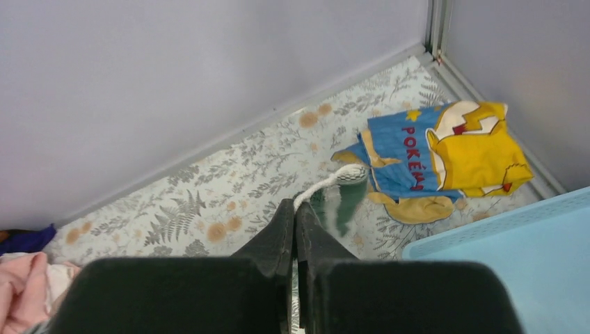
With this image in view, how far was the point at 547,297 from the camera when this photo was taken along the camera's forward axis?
0.39 metres

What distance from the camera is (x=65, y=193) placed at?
2.177 ft

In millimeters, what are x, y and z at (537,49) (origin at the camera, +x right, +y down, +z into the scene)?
(326, -165, 405)

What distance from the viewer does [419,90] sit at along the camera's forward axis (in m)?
0.58

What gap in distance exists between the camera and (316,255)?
0.260 feet

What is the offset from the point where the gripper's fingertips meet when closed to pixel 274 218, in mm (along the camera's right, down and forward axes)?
(-8, 1, -34)

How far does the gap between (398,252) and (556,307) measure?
200 mm

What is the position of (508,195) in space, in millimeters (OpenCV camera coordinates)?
(319, 38, 452)

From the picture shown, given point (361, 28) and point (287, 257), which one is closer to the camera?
point (287, 257)

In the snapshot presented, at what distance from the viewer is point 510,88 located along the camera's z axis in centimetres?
49.0

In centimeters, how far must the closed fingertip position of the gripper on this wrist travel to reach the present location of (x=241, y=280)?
11.6

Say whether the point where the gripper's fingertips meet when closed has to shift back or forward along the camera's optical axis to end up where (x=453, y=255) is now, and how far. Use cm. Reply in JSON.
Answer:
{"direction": "forward", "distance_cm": 29.3}

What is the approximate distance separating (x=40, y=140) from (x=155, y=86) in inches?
9.17

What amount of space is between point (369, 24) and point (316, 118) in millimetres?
201

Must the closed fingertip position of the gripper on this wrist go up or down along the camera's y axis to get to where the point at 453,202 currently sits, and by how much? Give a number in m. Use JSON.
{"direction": "down", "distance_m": 0.032}

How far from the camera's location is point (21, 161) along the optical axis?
0.56 m

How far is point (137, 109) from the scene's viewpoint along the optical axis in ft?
1.79

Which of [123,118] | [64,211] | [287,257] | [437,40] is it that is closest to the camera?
[287,257]

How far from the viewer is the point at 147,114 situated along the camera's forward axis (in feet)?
1.84

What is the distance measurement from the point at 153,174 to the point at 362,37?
0.54 meters

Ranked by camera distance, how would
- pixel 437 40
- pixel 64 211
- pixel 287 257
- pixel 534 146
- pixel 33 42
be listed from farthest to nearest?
pixel 64 211
pixel 437 40
pixel 534 146
pixel 33 42
pixel 287 257

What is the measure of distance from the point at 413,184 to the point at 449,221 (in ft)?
0.28

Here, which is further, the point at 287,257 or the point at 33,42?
the point at 33,42

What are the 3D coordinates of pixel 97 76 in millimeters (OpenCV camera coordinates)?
(-315, -148, 470)

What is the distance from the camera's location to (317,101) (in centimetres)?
64.2

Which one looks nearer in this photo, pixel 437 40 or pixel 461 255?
pixel 461 255

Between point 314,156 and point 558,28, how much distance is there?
1.282 feet
